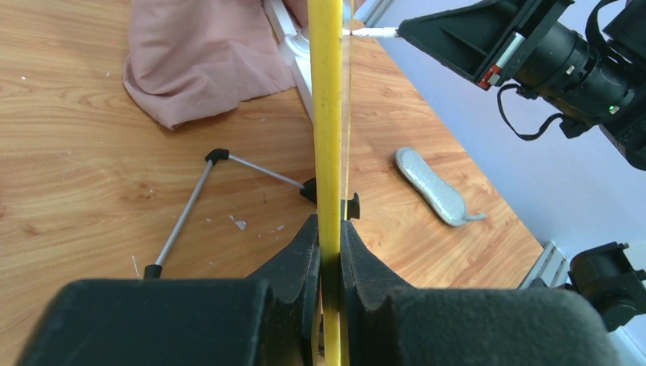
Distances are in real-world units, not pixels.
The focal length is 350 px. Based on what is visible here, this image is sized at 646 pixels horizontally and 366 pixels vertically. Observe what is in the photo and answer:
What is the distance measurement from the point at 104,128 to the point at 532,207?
2.637ft

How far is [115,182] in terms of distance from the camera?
0.274 meters

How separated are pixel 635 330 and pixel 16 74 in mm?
1006

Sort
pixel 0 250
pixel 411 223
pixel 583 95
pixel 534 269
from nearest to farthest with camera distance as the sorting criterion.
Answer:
pixel 0 250 → pixel 583 95 → pixel 411 223 → pixel 534 269

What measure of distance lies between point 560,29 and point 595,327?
1.105ft

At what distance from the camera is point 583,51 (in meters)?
0.284

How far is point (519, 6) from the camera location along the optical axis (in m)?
0.273

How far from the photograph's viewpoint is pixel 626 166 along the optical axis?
2.101 ft

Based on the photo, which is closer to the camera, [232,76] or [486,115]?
[232,76]

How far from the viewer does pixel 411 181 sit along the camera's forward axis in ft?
1.738

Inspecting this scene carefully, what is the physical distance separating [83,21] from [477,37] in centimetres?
38.3

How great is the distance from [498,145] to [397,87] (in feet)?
0.898

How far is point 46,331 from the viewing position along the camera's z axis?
0.102 ft

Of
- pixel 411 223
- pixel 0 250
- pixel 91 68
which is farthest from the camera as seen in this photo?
pixel 411 223

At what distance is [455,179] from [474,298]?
0.662 m

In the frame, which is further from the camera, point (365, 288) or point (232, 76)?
point (232, 76)

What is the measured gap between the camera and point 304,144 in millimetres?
443

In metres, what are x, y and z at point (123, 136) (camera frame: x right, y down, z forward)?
(-0.173, -0.041, 0.302)

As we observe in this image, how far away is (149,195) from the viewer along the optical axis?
0.930 feet

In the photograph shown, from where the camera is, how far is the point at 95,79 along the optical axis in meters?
0.320

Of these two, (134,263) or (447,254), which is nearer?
(134,263)

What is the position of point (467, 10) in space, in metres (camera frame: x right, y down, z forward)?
(0.121, -0.145, 0.284)

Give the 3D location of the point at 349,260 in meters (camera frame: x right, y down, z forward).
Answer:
(0.007, 0.021, 0.094)
